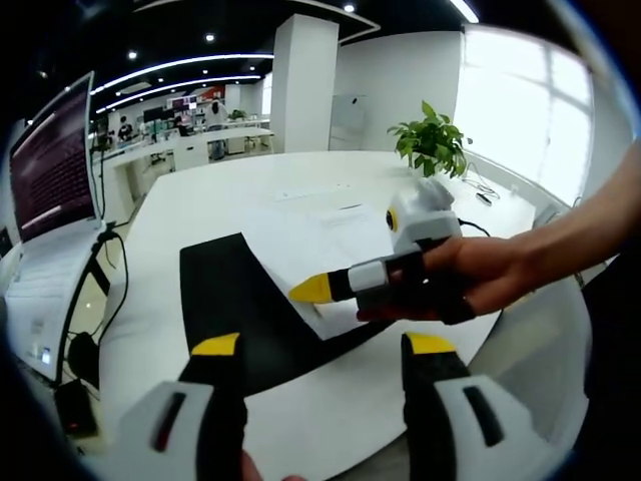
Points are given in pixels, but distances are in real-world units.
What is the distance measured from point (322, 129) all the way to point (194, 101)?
131.94 inches

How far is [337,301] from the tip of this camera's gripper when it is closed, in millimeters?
74

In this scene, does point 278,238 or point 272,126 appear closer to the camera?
point 278,238

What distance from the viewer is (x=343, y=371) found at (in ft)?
0.70

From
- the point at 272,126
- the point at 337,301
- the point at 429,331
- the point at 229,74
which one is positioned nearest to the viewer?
the point at 337,301

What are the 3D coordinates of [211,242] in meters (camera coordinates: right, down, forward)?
(-0.232, 0.004, 0.397)

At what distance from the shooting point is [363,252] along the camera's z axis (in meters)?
0.39

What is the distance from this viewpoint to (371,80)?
100.36 inches

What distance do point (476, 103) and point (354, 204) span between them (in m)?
2.40

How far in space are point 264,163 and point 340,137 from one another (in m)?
3.00

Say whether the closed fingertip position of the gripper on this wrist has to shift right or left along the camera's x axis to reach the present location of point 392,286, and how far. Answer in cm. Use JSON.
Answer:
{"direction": "right", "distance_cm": 5.8}

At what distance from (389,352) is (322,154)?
43.67 inches

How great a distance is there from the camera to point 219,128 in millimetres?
3663

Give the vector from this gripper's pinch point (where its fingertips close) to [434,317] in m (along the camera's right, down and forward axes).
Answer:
(0.104, 0.016, 0.058)

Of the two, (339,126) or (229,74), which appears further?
(229,74)

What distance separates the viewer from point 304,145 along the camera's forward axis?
9.433ft

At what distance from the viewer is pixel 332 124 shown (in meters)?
3.38

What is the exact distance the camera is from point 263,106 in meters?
6.02

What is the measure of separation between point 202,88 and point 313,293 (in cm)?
819.3

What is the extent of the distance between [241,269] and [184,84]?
25.012 ft

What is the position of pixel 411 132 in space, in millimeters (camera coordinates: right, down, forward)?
(421, -512, 852)

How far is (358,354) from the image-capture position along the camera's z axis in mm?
234

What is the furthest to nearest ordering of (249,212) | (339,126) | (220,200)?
(339,126)
(220,200)
(249,212)

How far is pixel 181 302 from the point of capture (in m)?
0.27

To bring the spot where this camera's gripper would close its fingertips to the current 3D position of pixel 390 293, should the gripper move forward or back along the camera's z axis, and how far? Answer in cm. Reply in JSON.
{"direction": "forward", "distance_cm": 6.9}

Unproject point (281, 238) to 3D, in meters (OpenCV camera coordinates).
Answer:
(-0.082, -0.002, 0.417)

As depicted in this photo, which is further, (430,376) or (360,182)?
(360,182)
